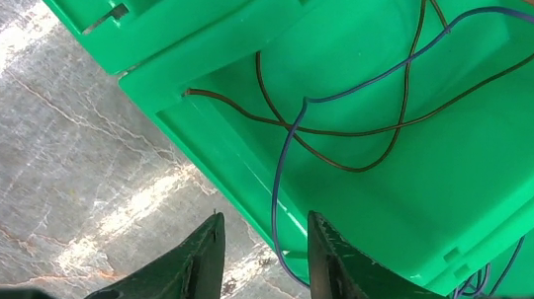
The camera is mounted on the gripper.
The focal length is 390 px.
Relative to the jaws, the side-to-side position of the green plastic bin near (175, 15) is 0.022 metres to the left.
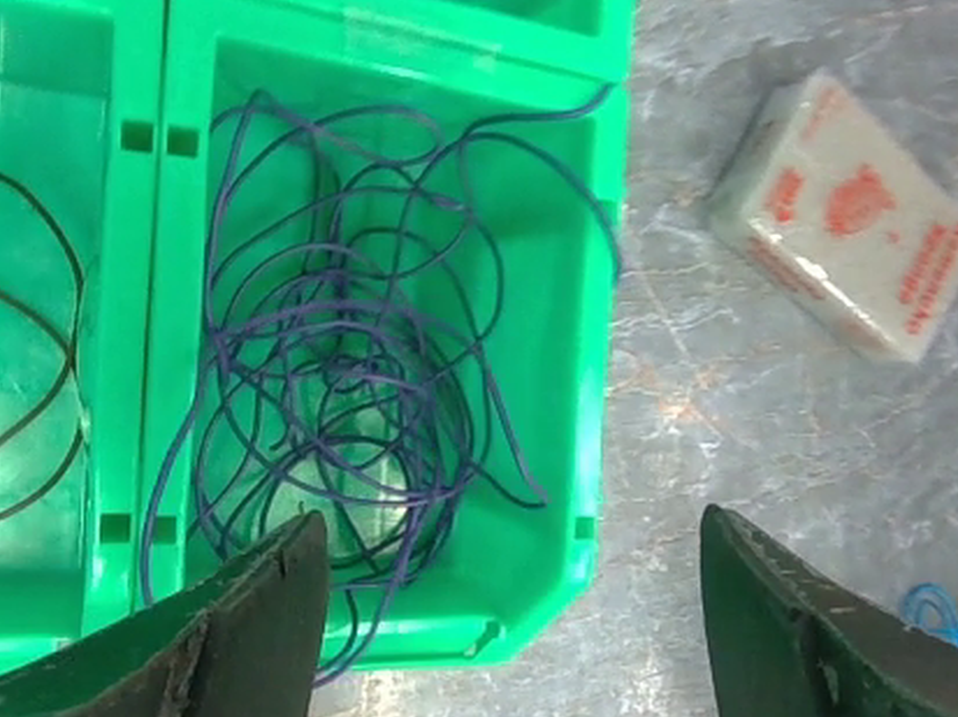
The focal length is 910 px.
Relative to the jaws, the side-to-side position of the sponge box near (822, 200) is 0.117 metres to the right.
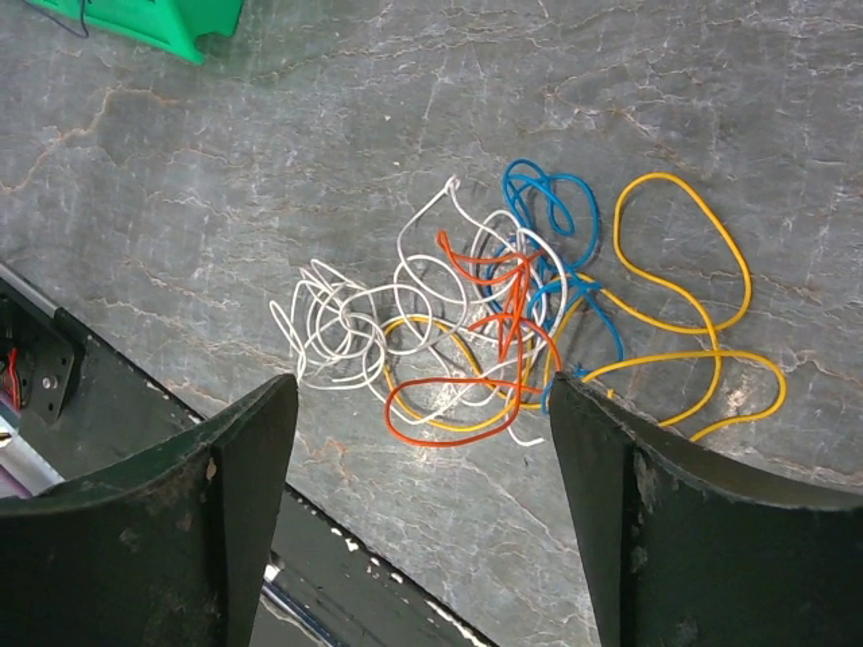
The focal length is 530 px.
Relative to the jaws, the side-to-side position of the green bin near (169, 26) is 0.140 metres to the left.
